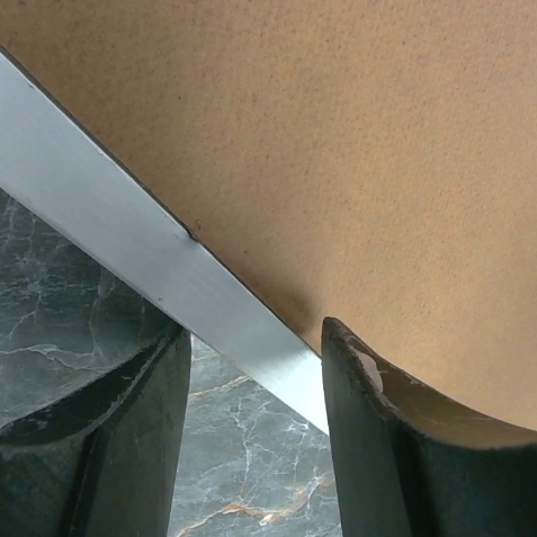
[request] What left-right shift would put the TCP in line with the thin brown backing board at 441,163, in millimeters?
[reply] That's 69 millimeters right.
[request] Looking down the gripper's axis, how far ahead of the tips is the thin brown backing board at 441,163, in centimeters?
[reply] Roughly 6.1 centimeters.
